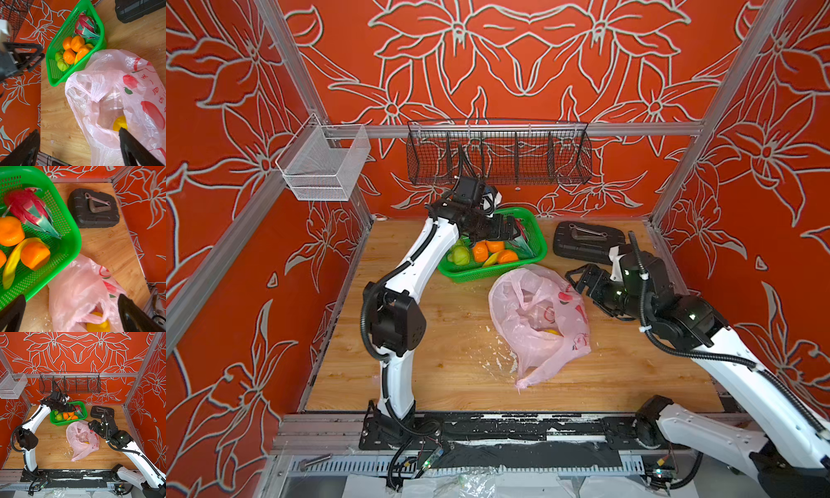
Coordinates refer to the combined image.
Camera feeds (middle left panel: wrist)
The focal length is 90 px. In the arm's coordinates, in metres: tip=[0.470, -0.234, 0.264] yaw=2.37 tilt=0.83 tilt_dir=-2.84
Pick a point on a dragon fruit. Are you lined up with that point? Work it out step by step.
Dragon fruit: at (28, 206)
Where the gripper would land if it went straight down: (42, 283)
Error right in the picture ≈ -0.045 m
Error up in the picture ≈ 0.174 m
Picture right, in the arm's axes = (cos(yaw), sin(yaw)) = (cos(2.37), sin(2.37)) = (-0.717, 0.697)
Picture up, in the arm's axes = (-sin(yaw), cos(yaw)) = (-0.697, -0.717)
Move = error right * picture right + error up * picture up = -0.045 * (-0.717, 0.697) + 0.174 * (-0.697, -0.717) = (-0.089, -0.156) m
New position = tip + move = (0.470, -0.234) + (-0.089, -0.156) = (0.381, -0.390) m
Distance to move = sqrt((-0.089)^2 + (-0.156)^2) = 0.180 m
Lined up (within 0.02 m)? 0.180 >= 0.02, so no
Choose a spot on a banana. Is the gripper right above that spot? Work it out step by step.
Banana: at (10, 266)
Where the gripper would land if it went straight down: (42, 283)
Error right in the picture ≈ -0.069 m
Error up in the picture ≈ 0.037 m
Picture right, in the arm's axes = (cos(yaw), sin(yaw)) = (cos(2.37), sin(2.37)) = (-0.717, 0.697)
Picture up, in the arm's axes = (-sin(yaw), cos(yaw)) = (-0.697, -0.717)
Move = error right * picture right + error up * picture up = -0.069 * (-0.717, 0.697) + 0.037 * (-0.697, -0.717) = (0.024, -0.075) m
New position = tip + move = (0.470, -0.234) + (0.024, -0.075) = (0.494, -0.309) m
Distance to move = sqrt(0.024^2 + (-0.075)^2) = 0.079 m
Lined up (within 0.02 m)? 0.079 >= 0.02, so no
